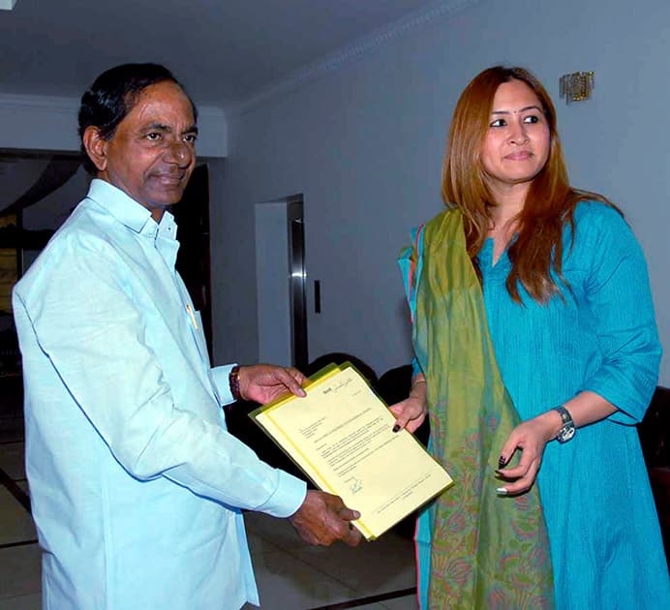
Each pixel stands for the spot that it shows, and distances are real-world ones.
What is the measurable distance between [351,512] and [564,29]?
11.5 feet

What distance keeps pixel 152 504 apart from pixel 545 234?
97cm

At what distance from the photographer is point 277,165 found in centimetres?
786

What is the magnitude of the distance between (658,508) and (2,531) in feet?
12.0

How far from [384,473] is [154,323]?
0.62 meters

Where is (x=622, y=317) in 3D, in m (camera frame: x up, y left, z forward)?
(-0.02, -0.58, 1.85)

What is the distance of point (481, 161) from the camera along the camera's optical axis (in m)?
2.09

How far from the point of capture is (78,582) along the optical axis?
1.64 meters

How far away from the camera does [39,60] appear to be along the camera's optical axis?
22.5 feet

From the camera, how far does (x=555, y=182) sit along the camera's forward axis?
6.68ft

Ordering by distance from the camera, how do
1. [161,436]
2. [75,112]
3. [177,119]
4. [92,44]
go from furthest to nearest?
[75,112] → [92,44] → [177,119] → [161,436]

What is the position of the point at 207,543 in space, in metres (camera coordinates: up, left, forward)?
(-0.45, 0.24, 1.73)

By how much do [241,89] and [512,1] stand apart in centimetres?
347

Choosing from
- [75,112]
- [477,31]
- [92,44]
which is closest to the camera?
[477,31]

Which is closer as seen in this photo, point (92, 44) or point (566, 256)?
point (566, 256)

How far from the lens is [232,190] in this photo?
8.79m

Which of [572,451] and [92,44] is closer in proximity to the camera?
[572,451]

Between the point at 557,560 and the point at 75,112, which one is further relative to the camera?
the point at 75,112

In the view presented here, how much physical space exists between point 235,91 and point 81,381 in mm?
6796

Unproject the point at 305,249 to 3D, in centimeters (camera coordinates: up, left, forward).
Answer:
(45, 24, 745)

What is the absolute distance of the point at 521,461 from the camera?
1833 mm

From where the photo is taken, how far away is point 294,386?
198cm

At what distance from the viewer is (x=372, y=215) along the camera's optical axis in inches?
253
